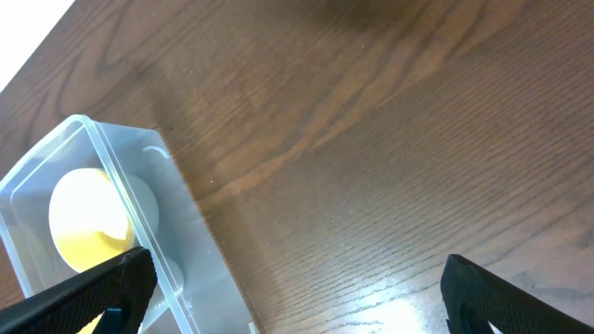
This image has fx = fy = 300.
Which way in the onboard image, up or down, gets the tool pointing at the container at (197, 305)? Down.
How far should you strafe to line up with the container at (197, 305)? 11.9cm to the left.
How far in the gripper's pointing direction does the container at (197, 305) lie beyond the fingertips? 18.8cm.
